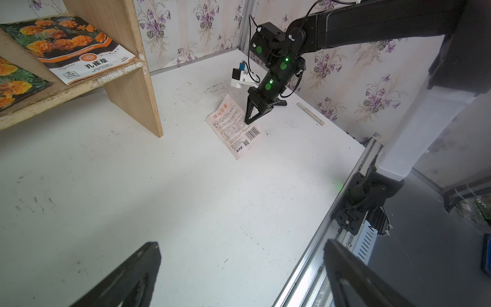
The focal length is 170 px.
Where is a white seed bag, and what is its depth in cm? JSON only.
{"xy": [234, 127], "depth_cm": 56.2}
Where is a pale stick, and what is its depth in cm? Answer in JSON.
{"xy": [311, 114], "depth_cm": 68.8}
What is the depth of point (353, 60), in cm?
63.2
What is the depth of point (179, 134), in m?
0.503
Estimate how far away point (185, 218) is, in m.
0.386
